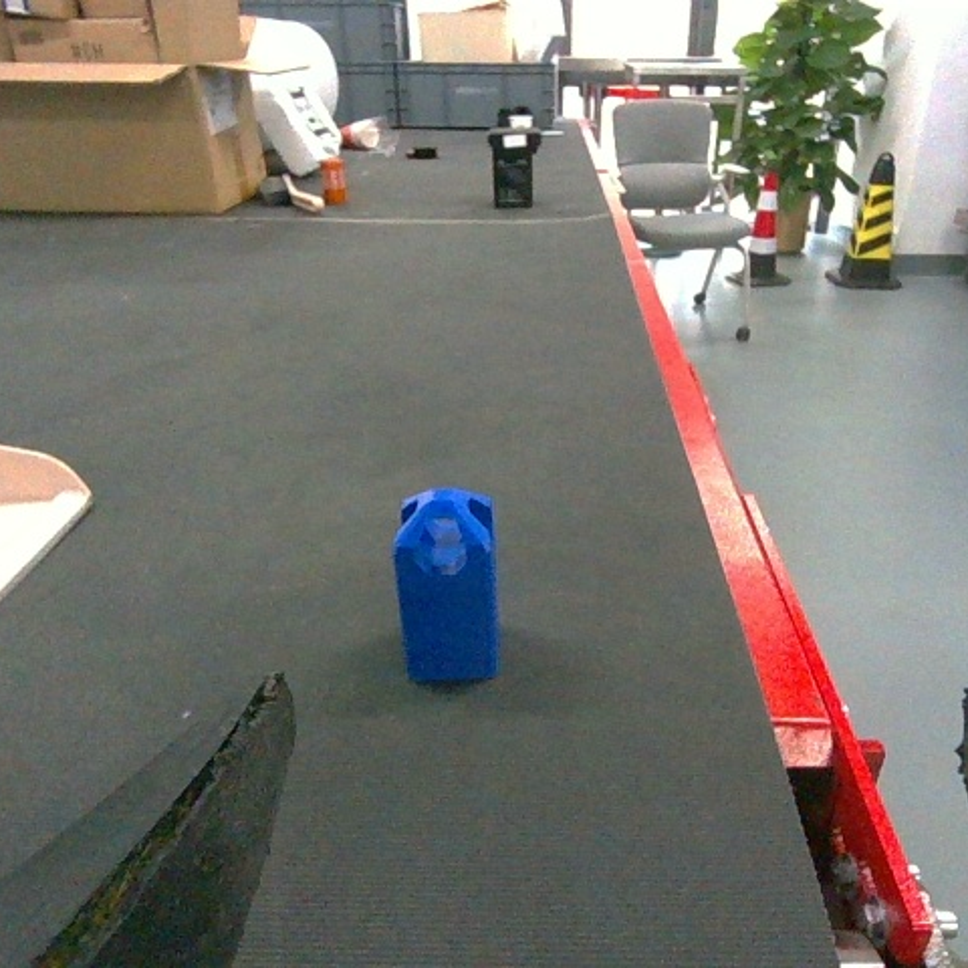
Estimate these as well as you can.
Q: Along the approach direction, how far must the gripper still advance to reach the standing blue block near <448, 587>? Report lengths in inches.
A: 9.1 inches more.
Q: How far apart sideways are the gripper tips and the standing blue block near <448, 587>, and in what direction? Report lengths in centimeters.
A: 5.7 centimeters to the left or so.
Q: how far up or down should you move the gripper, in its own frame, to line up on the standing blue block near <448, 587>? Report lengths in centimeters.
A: It's 15.5 centimeters down in the gripper's frame.
